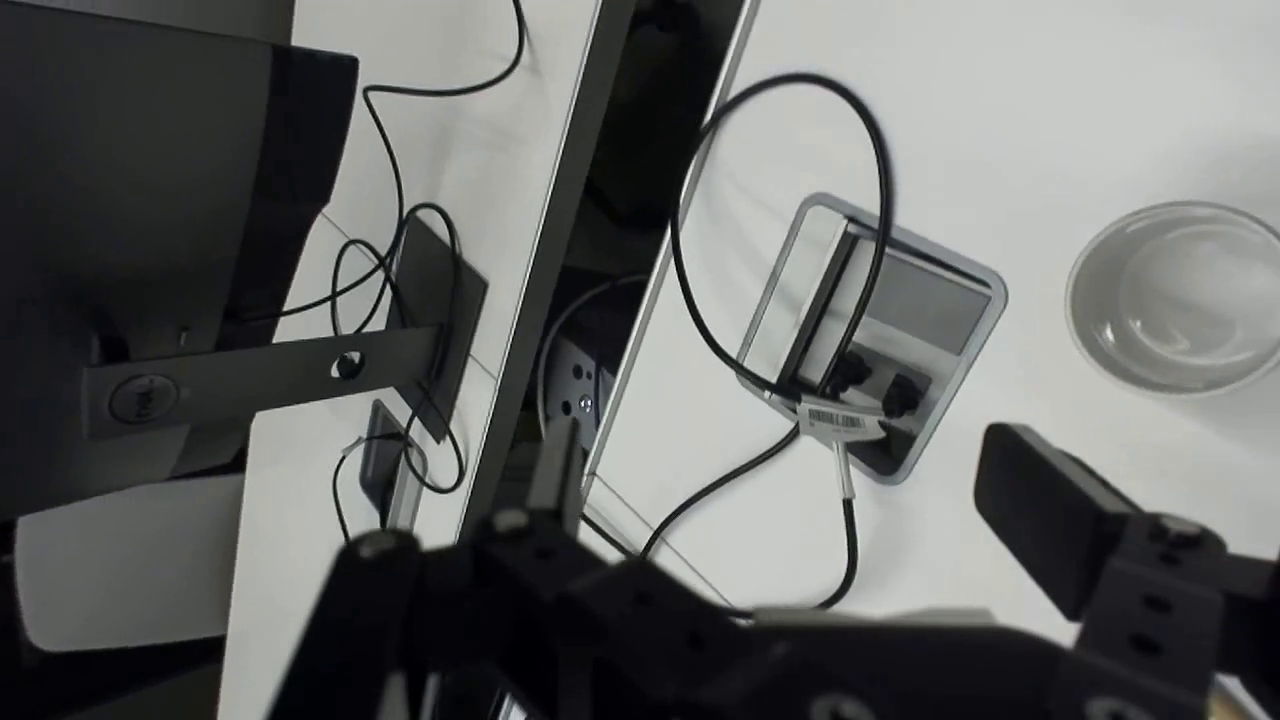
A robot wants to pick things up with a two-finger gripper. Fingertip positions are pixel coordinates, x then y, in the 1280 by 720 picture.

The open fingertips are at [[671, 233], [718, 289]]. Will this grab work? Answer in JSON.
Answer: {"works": false, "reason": "too_narrow"}

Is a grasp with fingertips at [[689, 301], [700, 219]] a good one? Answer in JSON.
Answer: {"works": true}

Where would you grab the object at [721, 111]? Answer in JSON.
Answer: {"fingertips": [[667, 261], [719, 246]]}

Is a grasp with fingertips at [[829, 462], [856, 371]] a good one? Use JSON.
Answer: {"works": true}

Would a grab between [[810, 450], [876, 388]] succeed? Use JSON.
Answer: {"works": true}

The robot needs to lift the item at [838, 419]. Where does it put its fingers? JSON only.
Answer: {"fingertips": [[831, 447], [857, 391]]}

